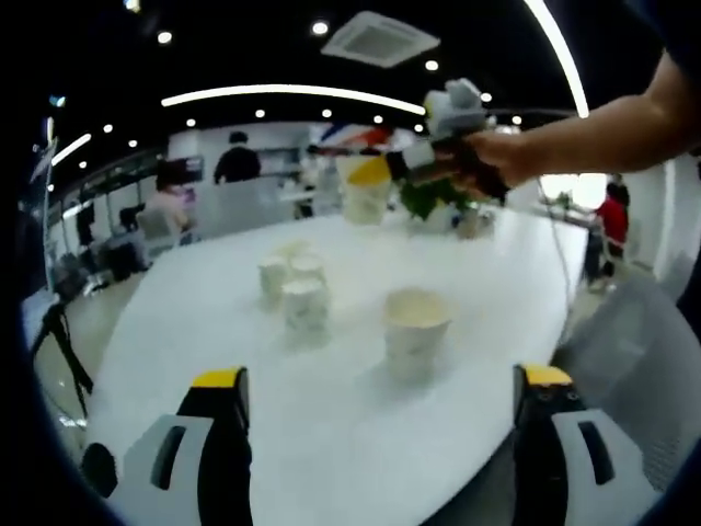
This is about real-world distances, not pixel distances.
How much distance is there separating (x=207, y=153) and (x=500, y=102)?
6076mm

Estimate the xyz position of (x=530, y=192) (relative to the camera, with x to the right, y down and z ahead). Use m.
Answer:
(3.400, -1.682, 4.053)

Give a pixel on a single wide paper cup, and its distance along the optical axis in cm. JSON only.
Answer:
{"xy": [414, 329], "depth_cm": 19.7}

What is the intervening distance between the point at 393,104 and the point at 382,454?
4997 mm

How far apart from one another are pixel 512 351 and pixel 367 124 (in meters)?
6.16

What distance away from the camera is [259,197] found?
3.411ft

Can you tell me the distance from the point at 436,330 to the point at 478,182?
0.19 metres

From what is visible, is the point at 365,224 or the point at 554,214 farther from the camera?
the point at 554,214

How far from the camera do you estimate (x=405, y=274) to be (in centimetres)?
52.0

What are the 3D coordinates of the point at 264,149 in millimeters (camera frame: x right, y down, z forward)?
(-2309, -2519, 4040)

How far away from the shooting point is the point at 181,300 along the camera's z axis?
0.39 metres

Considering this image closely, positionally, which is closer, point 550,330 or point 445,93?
point 445,93

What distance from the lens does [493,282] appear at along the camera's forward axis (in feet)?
1.55

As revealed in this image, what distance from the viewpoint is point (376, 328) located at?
0.34m

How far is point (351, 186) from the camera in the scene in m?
0.26

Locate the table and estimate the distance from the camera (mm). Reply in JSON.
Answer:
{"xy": [329, 427], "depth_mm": 184}

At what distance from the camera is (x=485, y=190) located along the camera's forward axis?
0.27 meters

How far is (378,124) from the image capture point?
524.5cm

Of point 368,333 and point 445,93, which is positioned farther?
point 368,333

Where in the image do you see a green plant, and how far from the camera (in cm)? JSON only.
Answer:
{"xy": [433, 197], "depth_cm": 79.2}
